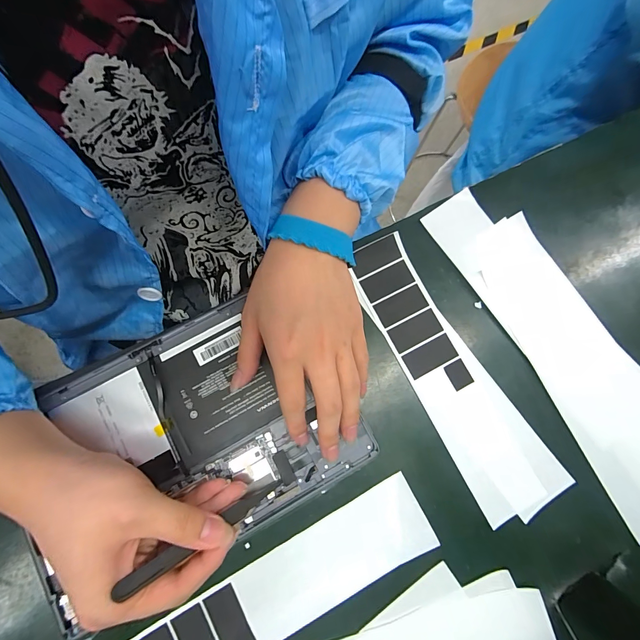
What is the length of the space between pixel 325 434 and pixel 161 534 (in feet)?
0.37

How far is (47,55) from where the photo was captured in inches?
5.44

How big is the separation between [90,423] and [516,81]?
0.82 metres

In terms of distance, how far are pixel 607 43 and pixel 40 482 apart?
0.78m

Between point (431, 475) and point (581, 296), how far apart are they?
227 millimetres

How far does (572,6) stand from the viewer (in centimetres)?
50.3

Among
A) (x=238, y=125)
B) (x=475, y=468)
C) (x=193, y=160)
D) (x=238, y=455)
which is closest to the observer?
(x=238, y=125)

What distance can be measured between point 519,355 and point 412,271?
0.13 meters

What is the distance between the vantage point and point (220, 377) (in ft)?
0.88

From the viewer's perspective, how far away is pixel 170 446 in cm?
25.8

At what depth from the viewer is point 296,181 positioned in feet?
0.82

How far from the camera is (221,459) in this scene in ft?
0.85

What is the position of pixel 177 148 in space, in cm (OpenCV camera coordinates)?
(-9.4, -11.3, 21.7)

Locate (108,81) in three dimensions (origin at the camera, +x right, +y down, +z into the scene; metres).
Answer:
(-0.101, -0.114, 0.158)

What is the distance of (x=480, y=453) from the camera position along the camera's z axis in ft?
0.95

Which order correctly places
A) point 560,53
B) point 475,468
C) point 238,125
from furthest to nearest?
1. point 560,53
2. point 475,468
3. point 238,125

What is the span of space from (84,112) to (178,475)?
0.787 feet

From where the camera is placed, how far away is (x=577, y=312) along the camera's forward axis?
33.0cm

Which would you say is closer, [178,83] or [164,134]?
[178,83]

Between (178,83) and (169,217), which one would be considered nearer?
(178,83)

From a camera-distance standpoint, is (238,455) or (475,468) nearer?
(238,455)

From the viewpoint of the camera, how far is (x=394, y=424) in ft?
0.96

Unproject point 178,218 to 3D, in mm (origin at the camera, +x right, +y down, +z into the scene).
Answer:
(-116, -84, 272)
